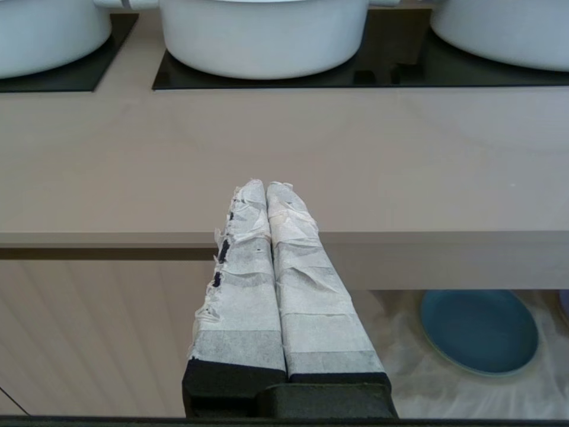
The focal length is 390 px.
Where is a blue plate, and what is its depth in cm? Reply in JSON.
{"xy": [481, 330], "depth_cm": 65.7}
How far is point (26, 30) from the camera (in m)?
0.449
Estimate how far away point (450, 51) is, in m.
0.517
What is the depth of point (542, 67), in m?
0.468
